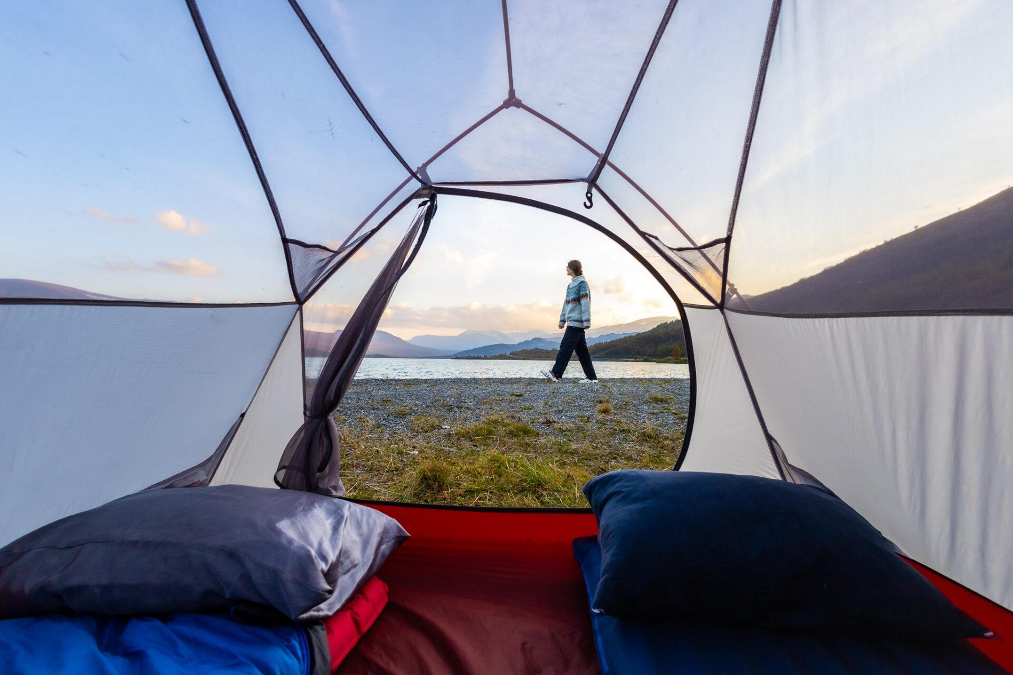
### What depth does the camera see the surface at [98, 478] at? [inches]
approx. 25 inches

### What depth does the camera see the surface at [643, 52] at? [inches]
approx. 28 inches

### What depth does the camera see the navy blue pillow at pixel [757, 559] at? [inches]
approx. 21 inches

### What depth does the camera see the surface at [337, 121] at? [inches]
approx. 30 inches

